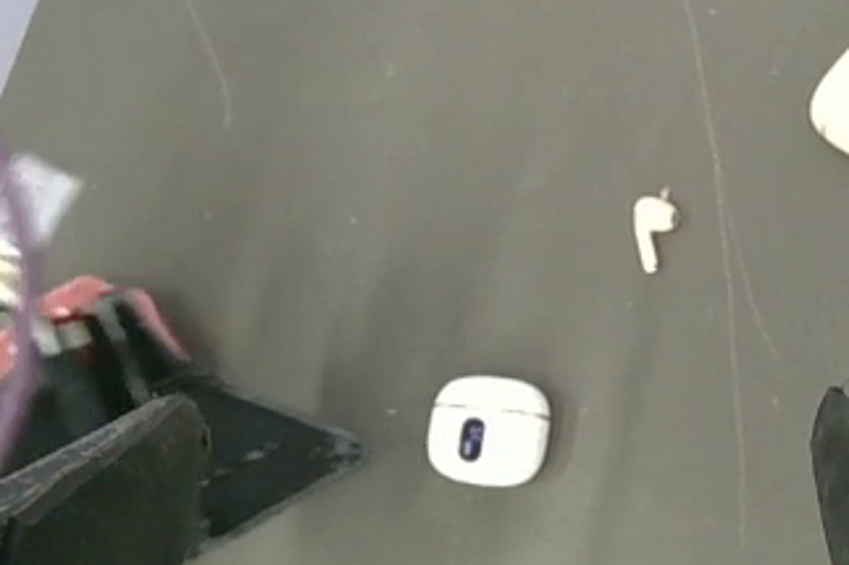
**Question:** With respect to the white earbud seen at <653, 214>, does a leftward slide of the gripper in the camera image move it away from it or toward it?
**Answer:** away from it

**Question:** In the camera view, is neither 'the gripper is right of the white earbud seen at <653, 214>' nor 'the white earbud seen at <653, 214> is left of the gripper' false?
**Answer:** no

